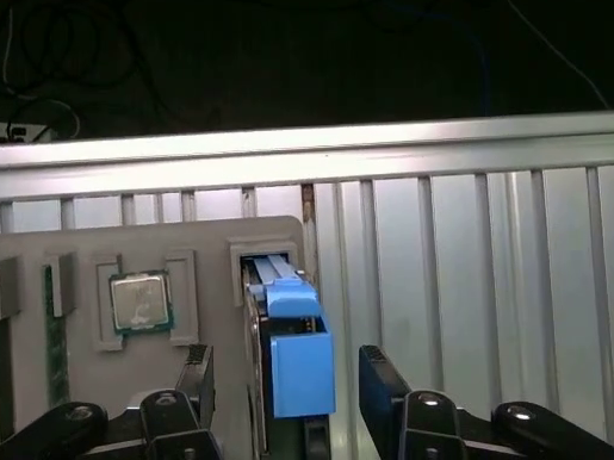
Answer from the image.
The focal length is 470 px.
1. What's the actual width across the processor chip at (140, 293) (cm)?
Around 3 cm.
